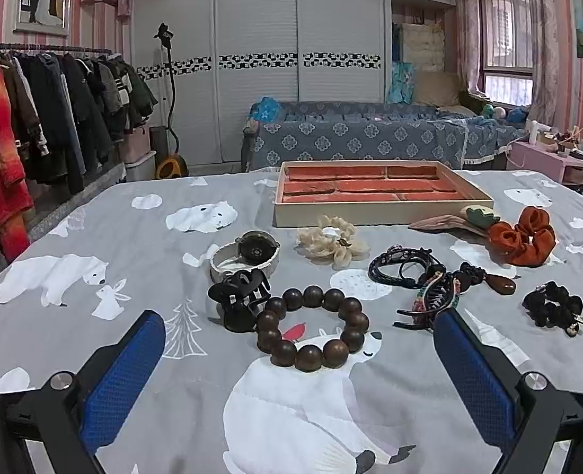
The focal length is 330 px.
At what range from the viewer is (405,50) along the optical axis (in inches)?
131.48

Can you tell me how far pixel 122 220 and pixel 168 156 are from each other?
3.046 m

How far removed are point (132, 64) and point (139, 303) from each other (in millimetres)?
3845

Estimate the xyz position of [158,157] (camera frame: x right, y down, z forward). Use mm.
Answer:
(-1417, -830, 3218)

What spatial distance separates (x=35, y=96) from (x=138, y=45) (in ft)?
8.012

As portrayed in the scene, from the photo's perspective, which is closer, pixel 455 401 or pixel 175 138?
pixel 455 401

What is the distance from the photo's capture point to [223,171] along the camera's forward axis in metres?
3.480

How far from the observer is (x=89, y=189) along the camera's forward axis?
6.231 ft

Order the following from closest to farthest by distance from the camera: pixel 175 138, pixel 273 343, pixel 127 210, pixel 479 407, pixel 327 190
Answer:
pixel 479 407, pixel 273 343, pixel 127 210, pixel 327 190, pixel 175 138

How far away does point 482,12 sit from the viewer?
8.612 feet

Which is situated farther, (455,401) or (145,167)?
(145,167)

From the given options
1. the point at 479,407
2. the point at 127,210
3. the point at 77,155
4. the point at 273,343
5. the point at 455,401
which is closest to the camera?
the point at 479,407

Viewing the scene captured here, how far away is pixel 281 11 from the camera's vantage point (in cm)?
300.5

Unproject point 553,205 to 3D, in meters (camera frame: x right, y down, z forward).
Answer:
(0.498, -0.052, 0.474)

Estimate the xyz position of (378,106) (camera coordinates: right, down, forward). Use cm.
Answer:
(96.5, -143.9, 333.7)

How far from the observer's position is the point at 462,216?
40.6cm

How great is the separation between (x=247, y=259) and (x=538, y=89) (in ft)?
9.482

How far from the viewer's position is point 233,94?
11.183ft

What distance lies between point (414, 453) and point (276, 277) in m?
0.227

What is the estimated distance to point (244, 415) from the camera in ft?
0.628

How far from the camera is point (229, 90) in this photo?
11.093 ft

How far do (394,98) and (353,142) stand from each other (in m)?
2.249

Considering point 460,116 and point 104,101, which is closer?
point 104,101
